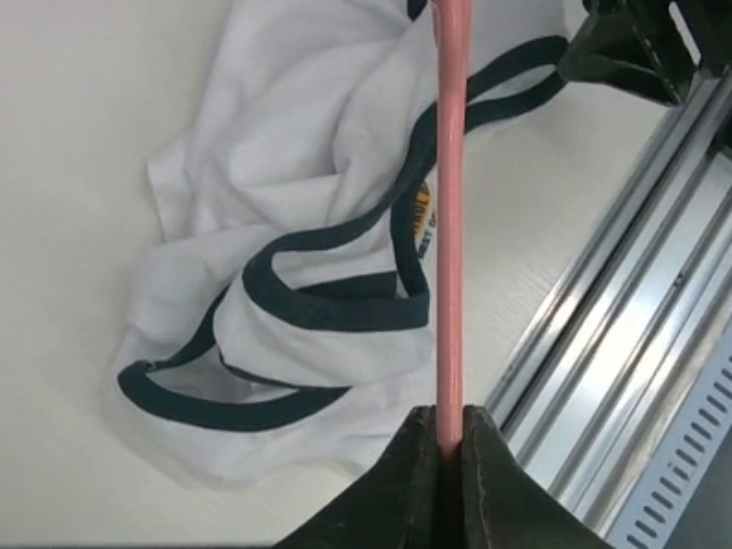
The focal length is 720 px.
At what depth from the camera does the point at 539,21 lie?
410 millimetres

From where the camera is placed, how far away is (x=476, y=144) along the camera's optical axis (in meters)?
0.474

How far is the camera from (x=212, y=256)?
38.5cm

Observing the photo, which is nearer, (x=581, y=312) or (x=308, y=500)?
(x=308, y=500)

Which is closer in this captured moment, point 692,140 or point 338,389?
point 338,389

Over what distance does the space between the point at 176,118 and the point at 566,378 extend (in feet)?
0.960

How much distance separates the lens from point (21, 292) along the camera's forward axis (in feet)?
1.401

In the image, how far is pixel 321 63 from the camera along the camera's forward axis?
0.396 meters

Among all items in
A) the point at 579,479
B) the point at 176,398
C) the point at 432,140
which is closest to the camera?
the point at 176,398

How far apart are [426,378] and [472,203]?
0.125 metres

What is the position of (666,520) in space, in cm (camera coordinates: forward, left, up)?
(44.8, -19.9, -16.3)

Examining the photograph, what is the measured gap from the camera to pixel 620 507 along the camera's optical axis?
0.446 metres

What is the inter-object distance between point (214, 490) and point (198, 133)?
20.5 centimetres

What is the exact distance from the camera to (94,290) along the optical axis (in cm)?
43.2

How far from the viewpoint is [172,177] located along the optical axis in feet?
1.418

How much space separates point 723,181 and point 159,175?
379mm

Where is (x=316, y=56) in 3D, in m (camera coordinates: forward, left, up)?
(0.398, 0.025, 0.116)

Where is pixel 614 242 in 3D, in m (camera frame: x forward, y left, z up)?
(0.480, -0.170, 0.022)

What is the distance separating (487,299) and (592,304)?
74 mm

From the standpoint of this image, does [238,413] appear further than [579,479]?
No

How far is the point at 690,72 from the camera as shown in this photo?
1.112 feet

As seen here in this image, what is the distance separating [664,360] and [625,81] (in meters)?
0.198

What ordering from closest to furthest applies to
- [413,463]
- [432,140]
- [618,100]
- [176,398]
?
[413,463] < [176,398] < [432,140] < [618,100]
